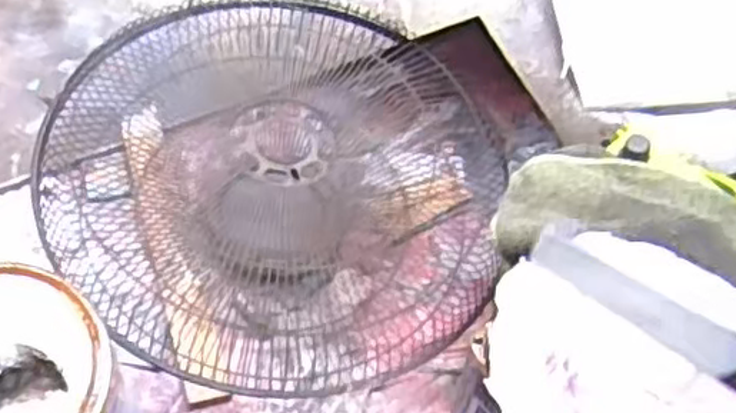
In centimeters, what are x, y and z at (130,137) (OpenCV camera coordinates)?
(-23.9, -6.9, 86.1)

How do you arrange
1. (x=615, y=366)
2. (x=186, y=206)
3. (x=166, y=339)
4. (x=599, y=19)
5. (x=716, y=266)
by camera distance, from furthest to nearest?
(x=599, y=19)
(x=186, y=206)
(x=166, y=339)
(x=716, y=266)
(x=615, y=366)

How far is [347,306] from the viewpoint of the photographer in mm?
795

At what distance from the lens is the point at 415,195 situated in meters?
0.871

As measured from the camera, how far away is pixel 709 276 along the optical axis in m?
0.546

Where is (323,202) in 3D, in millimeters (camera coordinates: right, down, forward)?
(-44, -4, 848)

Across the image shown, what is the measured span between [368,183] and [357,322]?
15.4 cm

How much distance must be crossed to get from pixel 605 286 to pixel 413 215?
487 mm

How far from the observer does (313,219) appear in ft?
2.732

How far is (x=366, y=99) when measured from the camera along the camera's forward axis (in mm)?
908

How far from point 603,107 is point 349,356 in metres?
1.233

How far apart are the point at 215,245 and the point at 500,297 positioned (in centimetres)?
35.2

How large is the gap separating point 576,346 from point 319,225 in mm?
371

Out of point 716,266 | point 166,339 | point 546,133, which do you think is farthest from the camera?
point 546,133

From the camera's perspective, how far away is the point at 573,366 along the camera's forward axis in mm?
503

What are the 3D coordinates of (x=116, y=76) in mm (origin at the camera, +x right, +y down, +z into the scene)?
(-249, -129, 847)

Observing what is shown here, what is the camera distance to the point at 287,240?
813 millimetres

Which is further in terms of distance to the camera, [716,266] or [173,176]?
[173,176]

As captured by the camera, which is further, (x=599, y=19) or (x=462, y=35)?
(x=599, y=19)

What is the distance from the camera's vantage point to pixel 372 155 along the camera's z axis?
2.930ft

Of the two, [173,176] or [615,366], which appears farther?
[173,176]

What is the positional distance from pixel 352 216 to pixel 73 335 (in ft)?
1.189

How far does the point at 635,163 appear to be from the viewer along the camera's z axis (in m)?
0.637
